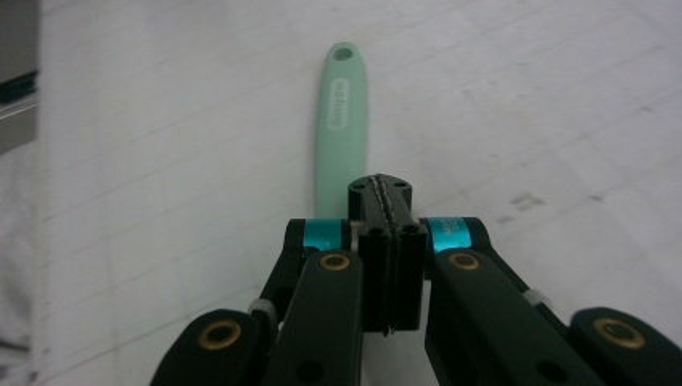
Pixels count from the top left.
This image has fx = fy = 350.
The distance between the camera and the handle located at (x=341, y=113) comes out to 130 mm.
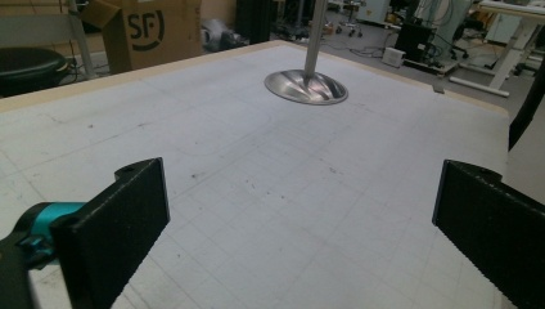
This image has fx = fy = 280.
The distance between the camera and the cardboard box located at (x=151, y=28) comes out to 1546 mm.
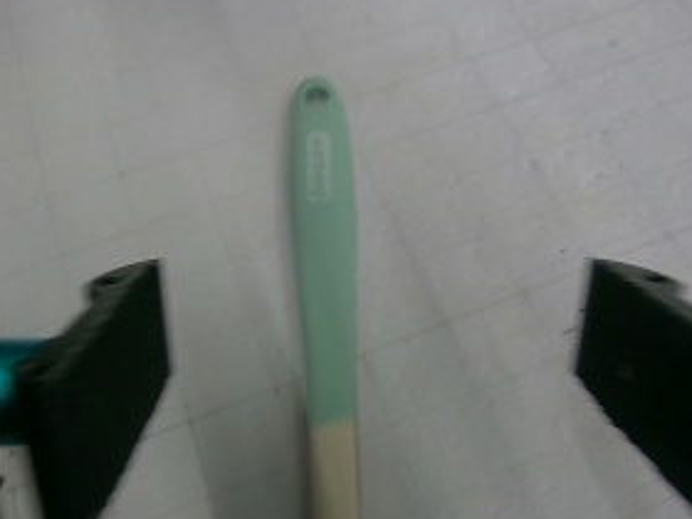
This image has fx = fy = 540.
The distance between the camera and the handle located at (x=324, y=258) comes out to 153 mm.
